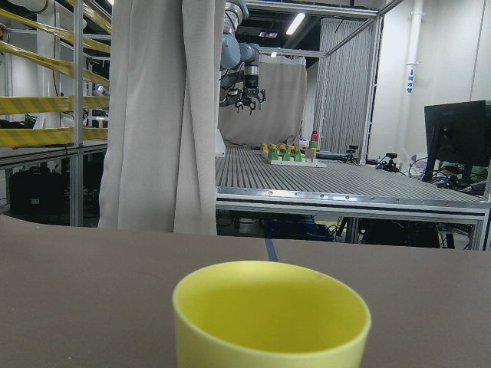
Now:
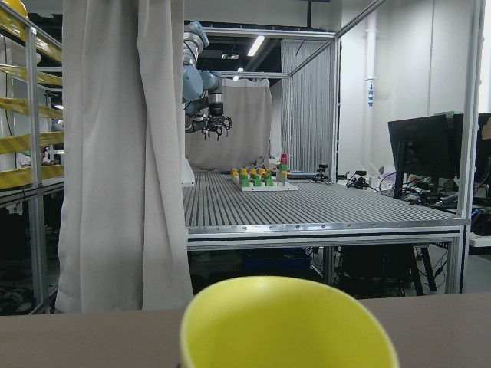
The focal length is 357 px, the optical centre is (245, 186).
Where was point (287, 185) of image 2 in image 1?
[315, 162]
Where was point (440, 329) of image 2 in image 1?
[443, 273]
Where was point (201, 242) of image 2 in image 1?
[229, 202]
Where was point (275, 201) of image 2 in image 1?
[302, 174]
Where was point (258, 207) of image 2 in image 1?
[285, 177]
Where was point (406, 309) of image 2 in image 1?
[413, 257]
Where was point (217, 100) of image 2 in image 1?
[253, 72]
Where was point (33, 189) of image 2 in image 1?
[74, 148]
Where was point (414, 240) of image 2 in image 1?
[437, 219]
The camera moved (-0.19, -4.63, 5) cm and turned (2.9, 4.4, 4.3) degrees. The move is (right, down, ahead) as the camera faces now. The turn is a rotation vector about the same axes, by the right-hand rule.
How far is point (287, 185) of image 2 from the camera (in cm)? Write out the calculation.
In image 1: (315, 162)
Lens distortion: small
Without the rotation = (315, 162) rotated by (-2.9, -4.4, -4.3) degrees = (285, 176)
Parallax in y = 176 - 185 = -9 px, too small to triangulate
Depth by eye ≈ 187.0 cm
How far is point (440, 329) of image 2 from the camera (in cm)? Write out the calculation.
In image 1: (443, 273)
Lens distortion: small
Without the rotation = (443, 273) rotated by (-2.9, -4.4, -4.3) degrees = (417, 275)
Parallax in y = 275 - 329 = -54 px
Pixels from centre = 275 - 186 = 89 px
Depth = (focal length · move down - pixels from centre · move ahead) / parallax = (357 · (-4.63) - 89 · 5) / (-54) = (-1652.91 - 445) / (-54) = -2097.91 / (-54) = 38.9 cm
